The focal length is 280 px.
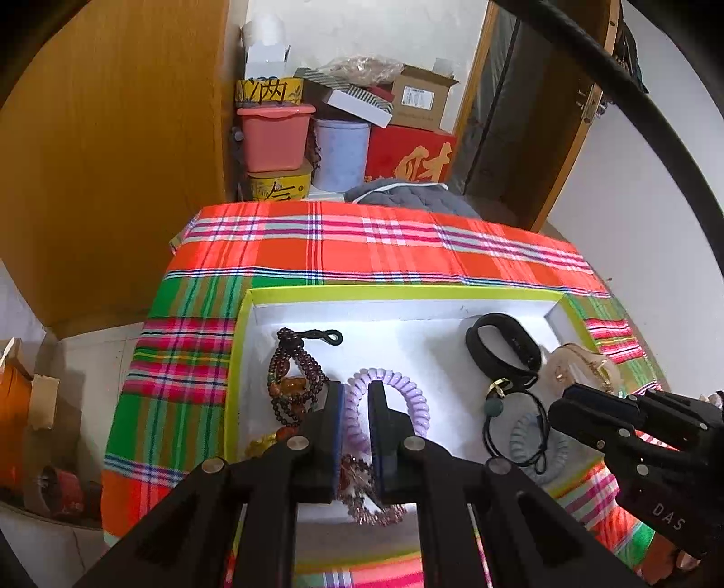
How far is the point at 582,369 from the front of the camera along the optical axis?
15.5cm

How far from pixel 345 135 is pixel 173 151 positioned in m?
0.536

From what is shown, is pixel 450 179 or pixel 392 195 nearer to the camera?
pixel 392 195

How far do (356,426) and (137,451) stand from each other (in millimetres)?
134

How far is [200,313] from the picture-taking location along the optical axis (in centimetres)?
18.2

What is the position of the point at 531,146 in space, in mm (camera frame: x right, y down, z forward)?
(1199, -1178, 1389)

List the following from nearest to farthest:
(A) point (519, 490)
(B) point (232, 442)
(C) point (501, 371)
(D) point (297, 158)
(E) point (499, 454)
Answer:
(A) point (519, 490) → (B) point (232, 442) → (E) point (499, 454) → (C) point (501, 371) → (D) point (297, 158)

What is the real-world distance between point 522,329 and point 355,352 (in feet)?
0.442

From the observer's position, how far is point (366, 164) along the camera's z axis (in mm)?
919

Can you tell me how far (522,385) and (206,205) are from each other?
64.6 cm

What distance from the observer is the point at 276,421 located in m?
0.141

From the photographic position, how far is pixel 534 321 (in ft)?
0.753

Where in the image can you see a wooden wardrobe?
(113,158)

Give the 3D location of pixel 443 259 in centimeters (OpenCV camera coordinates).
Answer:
(8.5, -5.6, 26.6)

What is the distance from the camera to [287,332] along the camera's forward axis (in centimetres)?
16.5

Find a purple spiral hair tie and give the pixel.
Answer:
(407, 398)

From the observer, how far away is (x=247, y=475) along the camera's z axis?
6.7 centimetres

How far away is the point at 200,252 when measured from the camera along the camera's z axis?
22.4 cm

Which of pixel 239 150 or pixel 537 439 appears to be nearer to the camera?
pixel 537 439
